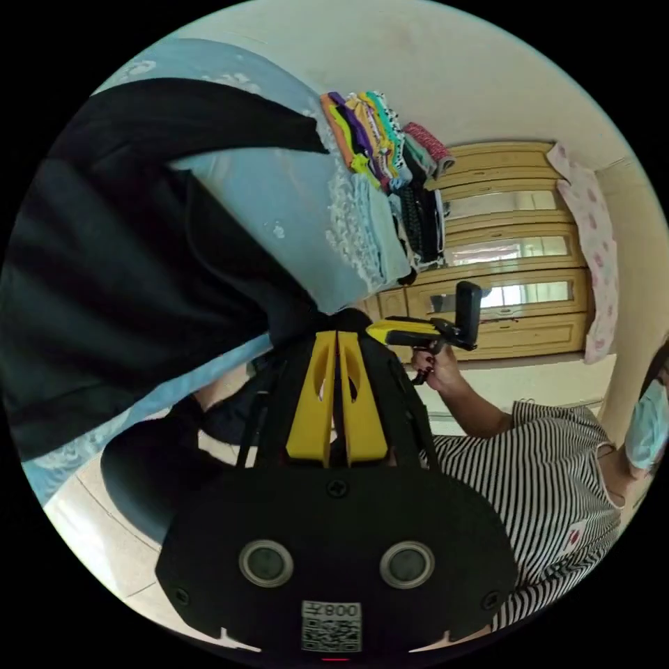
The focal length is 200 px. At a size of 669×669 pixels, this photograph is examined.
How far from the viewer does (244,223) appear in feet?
1.00

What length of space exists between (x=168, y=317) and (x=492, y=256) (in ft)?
7.43

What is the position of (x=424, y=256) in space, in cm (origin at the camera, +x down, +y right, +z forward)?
(-55.1, 57.2, 114.9)

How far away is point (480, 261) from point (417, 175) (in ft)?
3.45

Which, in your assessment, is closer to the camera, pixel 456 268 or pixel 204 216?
pixel 204 216

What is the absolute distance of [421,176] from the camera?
1024mm

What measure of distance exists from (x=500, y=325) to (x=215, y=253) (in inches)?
92.66

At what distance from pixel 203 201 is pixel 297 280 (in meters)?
0.25

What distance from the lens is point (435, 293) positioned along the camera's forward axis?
6.114ft

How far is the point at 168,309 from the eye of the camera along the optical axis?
18.2 centimetres

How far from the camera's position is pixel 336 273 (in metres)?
0.55

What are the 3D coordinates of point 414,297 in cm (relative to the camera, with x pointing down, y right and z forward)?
(-45.7, 83.3, 197.2)

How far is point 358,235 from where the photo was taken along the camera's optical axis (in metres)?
0.71

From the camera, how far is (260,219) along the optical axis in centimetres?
33.7

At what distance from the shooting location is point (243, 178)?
0.963 feet

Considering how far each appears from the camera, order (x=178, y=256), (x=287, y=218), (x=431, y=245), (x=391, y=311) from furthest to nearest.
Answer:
(x=391, y=311) > (x=431, y=245) > (x=287, y=218) > (x=178, y=256)

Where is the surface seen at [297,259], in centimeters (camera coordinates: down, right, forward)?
(-18.4, -9.1, 42.3)

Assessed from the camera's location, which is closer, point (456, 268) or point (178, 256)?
point (178, 256)

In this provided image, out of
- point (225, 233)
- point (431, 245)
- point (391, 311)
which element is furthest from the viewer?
point (391, 311)

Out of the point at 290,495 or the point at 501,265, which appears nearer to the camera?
the point at 290,495

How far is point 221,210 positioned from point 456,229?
6.647ft

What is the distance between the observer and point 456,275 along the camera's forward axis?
5.556 feet

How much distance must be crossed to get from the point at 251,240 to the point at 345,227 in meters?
0.43
